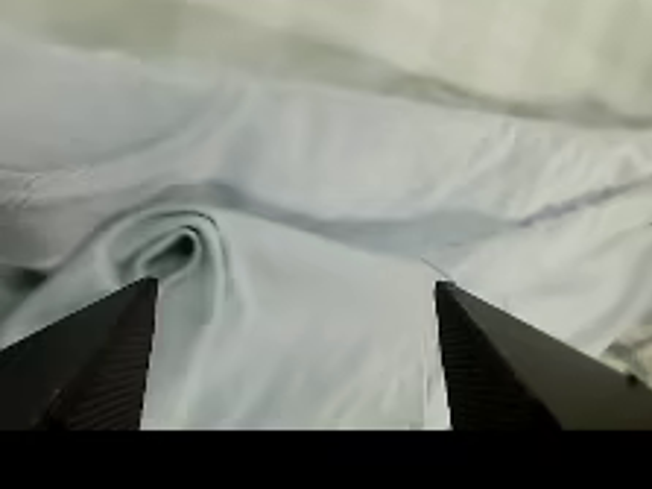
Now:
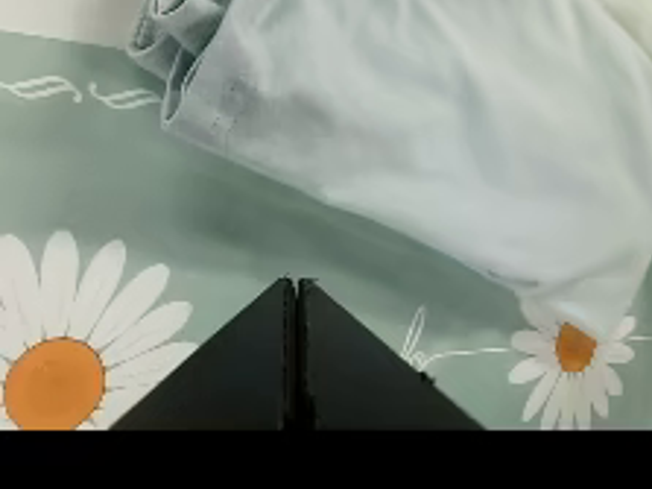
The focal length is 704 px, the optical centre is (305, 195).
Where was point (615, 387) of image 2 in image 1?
out of view
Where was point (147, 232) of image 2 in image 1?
out of view
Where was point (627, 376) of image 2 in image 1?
out of view
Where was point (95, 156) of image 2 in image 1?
out of view
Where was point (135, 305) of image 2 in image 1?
out of view
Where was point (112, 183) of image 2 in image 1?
out of view
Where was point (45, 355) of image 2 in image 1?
out of view
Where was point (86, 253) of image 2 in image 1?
out of view
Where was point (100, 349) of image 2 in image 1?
out of view
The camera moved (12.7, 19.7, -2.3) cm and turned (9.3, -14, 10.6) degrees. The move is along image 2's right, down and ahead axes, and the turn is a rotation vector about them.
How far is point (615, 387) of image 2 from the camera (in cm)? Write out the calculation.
Match in image 1: out of view, so can't triangulate
Estimated depth ≈ 45.7 cm
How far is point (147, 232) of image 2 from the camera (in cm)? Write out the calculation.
Match in image 1: out of view, so can't triangulate
Estimated depth ≈ 28.4 cm
